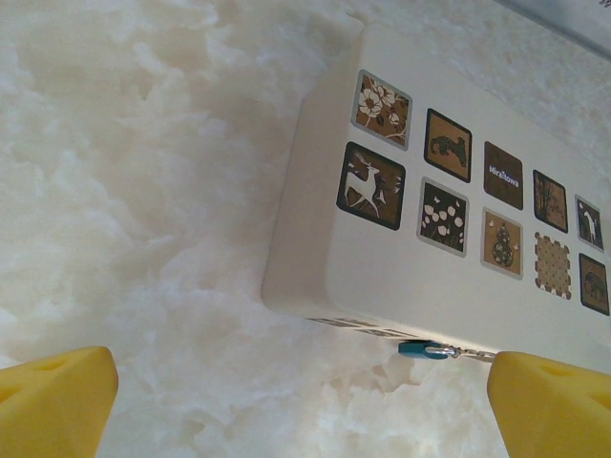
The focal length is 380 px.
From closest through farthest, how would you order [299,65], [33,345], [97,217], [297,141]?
[33,345]
[97,217]
[297,141]
[299,65]

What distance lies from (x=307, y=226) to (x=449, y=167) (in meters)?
0.10

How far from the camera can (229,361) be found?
0.23 m

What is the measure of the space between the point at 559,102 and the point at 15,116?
0.59 metres

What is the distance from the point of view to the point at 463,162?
9.21 inches

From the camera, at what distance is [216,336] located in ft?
0.74

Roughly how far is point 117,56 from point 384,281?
0.703ft

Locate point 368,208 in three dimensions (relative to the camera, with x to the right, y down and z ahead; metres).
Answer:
(0.036, -0.012, 0.192)

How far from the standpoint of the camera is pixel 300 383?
0.799 feet

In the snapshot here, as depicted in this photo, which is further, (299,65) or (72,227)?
(299,65)

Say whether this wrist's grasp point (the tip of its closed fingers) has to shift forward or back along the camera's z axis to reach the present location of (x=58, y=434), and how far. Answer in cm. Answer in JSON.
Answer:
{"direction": "back", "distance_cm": 2.0}

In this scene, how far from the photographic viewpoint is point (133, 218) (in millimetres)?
220

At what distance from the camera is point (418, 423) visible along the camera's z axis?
0.913 feet

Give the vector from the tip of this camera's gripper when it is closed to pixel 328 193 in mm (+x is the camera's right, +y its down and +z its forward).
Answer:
(14, -54, 96)

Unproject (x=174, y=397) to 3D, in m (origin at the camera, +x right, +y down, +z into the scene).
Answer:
(-0.070, 0.092, 0.209)

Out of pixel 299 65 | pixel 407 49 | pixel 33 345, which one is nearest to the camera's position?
pixel 33 345

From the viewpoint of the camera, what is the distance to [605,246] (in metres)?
0.29

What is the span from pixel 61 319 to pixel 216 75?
0.18 meters

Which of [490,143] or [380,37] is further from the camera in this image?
[490,143]

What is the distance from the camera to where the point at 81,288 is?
7.88 inches

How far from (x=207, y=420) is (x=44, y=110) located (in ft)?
0.66

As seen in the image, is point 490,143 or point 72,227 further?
point 490,143

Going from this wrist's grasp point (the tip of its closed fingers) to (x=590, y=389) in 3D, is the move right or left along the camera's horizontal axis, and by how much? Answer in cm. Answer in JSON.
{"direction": "right", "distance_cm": 5.5}

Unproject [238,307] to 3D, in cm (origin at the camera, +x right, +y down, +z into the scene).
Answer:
(-3.8, 4.7, 23.6)

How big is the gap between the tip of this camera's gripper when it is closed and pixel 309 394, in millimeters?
167

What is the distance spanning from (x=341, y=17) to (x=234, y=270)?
0.825 ft

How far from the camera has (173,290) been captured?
0.22m
